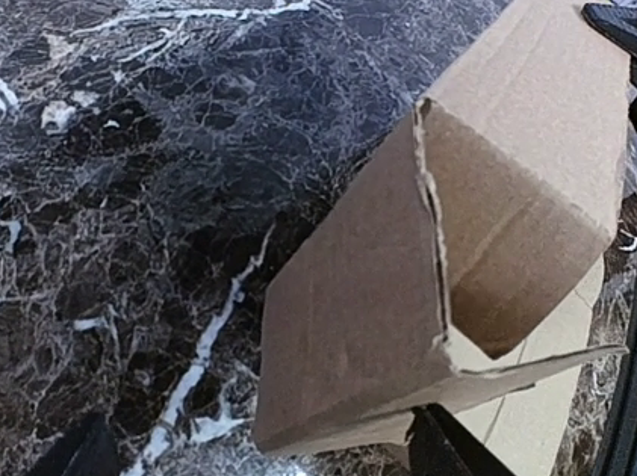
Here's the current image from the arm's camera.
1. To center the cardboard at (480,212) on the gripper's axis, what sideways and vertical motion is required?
Right 44 mm, then up 37 mm
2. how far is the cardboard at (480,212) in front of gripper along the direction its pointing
24 mm
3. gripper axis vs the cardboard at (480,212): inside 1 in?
No
